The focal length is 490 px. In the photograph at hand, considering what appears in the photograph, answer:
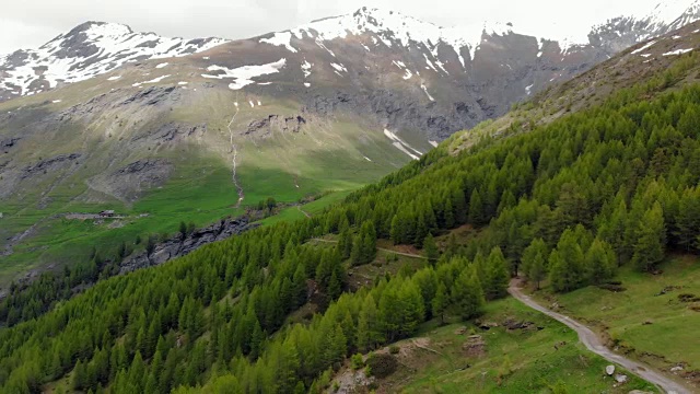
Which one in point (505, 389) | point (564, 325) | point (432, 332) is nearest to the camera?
point (505, 389)

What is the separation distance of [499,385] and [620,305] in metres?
25.2

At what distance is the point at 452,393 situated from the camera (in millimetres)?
54969

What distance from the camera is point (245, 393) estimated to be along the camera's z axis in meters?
75.0

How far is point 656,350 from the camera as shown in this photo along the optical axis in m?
48.5

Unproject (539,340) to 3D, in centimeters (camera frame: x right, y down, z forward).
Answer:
(2350, 1781, 6019)

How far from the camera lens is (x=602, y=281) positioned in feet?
240

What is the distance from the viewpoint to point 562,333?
197 ft

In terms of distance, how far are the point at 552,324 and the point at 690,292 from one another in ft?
56.4

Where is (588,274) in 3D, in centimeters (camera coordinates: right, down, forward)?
(3607, 1164, 7338)

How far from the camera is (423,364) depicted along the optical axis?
64750 millimetres

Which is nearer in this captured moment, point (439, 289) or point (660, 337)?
point (660, 337)

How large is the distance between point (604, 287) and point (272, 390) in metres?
50.9

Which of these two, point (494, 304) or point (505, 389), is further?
point (494, 304)

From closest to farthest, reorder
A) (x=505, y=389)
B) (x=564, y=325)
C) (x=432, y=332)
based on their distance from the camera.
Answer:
(x=505, y=389), (x=564, y=325), (x=432, y=332)

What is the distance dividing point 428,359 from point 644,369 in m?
27.0

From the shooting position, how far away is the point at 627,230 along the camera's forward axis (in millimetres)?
77688

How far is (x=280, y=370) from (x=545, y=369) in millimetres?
39457

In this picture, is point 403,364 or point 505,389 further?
point 403,364

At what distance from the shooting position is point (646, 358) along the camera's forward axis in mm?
47656

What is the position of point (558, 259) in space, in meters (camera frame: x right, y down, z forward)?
(32.84, 9.91, 76.62)

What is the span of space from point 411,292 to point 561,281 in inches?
910

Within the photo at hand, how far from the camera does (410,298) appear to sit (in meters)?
75.9
